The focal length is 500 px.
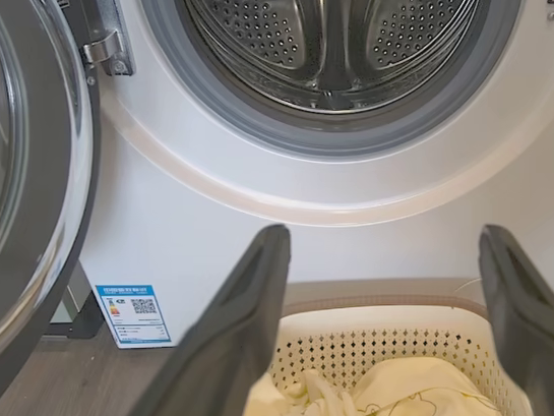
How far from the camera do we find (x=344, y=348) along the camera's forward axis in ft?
2.007

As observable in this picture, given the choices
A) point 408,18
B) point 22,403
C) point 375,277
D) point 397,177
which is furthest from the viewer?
point 22,403

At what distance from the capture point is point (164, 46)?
1.549ft

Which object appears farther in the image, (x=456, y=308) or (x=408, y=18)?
(x=456, y=308)

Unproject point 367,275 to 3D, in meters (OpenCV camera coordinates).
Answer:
(0.108, 0.081, 0.601)

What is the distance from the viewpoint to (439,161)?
20.15 inches

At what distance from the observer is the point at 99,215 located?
1.912 feet

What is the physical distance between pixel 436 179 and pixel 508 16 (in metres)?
0.185

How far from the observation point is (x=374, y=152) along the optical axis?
0.517 meters

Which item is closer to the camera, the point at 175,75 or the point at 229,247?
the point at 175,75

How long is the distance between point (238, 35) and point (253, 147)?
115mm

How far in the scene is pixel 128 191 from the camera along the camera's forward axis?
0.557 metres

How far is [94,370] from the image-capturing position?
0.744 m

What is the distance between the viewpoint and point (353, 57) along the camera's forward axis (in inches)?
18.25

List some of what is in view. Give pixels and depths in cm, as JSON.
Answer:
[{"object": "white washing machine", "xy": [389, 202], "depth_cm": 54.7}, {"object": "cream basket", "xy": [389, 329], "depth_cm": 59.3}]

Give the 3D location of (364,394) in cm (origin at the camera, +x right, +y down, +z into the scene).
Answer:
(9.9, 21.0, 57.7)

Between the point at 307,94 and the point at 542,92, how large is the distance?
234 millimetres

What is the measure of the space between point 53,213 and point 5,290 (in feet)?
0.171
